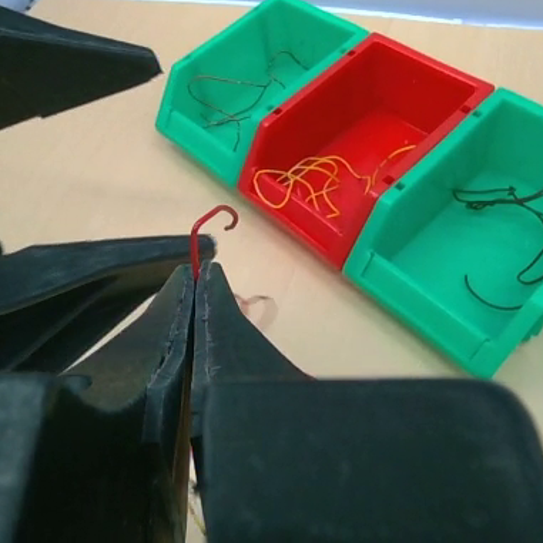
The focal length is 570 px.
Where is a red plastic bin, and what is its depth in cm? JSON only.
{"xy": [376, 111], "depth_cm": 53.3}
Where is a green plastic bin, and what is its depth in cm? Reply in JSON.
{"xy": [426, 250], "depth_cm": 43.6}
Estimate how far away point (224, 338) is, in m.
0.09
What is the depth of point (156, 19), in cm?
71.9
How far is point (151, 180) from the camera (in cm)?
54.8
